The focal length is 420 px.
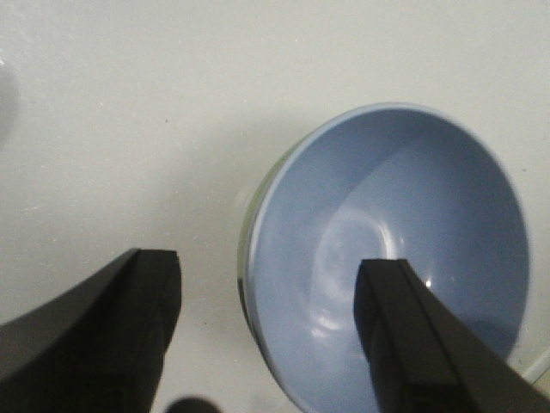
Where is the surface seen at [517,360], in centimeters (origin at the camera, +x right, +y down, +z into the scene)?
(14.5, 10.4, 25.5)

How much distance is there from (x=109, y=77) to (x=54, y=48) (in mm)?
30

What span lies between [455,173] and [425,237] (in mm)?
41

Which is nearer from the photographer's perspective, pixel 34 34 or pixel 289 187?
pixel 289 187

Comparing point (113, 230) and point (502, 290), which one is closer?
point (502, 290)

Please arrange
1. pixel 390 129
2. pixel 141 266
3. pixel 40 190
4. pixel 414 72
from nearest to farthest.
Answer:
1. pixel 141 266
2. pixel 390 129
3. pixel 40 190
4. pixel 414 72

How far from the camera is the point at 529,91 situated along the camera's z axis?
0.850 feet

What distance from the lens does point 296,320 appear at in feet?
0.647

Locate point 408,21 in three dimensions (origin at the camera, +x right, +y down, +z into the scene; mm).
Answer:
(77, -97, 247)

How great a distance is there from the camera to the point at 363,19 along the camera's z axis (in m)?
0.242

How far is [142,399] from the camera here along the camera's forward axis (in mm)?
81

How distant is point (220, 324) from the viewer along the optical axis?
0.742 ft

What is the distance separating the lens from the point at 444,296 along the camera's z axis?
214mm

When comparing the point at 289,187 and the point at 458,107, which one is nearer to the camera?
the point at 289,187

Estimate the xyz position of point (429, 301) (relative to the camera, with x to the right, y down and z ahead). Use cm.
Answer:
(3.4, 2.5, 9.3)

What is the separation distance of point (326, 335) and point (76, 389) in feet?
0.489

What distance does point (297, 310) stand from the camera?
0.659ft

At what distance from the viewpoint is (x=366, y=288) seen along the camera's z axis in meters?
0.105

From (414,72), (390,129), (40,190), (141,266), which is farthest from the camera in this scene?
(414,72)

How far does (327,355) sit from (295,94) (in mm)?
136

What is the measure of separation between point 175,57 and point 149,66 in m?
0.015

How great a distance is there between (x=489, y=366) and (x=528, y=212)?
0.218 meters

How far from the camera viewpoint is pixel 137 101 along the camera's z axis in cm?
22.2
